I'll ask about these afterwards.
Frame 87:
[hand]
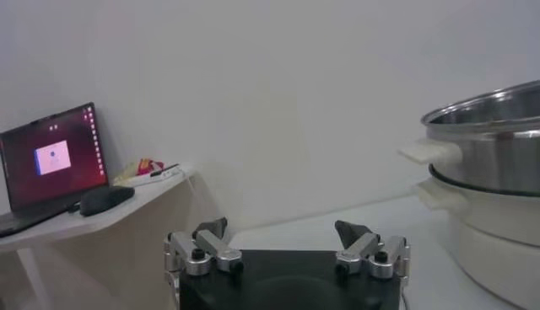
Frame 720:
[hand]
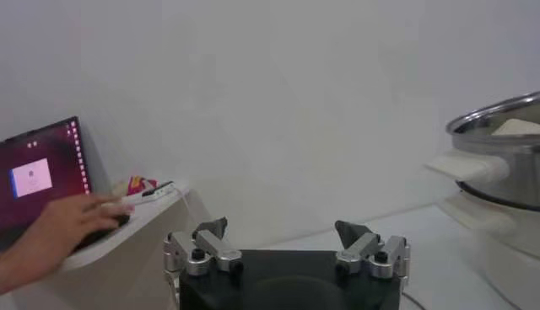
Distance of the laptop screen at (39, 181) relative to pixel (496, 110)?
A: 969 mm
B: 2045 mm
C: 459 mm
A: 969 mm
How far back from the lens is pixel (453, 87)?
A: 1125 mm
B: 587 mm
B: 587 mm
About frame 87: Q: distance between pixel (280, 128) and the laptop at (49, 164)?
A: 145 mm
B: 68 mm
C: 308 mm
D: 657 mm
D: 657 mm
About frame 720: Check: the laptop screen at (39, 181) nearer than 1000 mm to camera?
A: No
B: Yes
B: Yes
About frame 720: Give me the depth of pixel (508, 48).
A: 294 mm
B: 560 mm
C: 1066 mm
B: 560 mm
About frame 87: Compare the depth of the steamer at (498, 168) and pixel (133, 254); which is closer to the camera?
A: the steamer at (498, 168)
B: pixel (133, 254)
A: the steamer at (498, 168)
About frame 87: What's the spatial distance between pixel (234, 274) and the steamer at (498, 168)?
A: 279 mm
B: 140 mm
A: 279 mm
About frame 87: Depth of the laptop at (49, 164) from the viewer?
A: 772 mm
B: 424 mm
A: 772 mm
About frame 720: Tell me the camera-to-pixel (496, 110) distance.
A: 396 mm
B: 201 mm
A: 396 mm
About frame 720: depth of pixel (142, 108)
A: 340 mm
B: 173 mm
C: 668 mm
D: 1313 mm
C: 668 mm
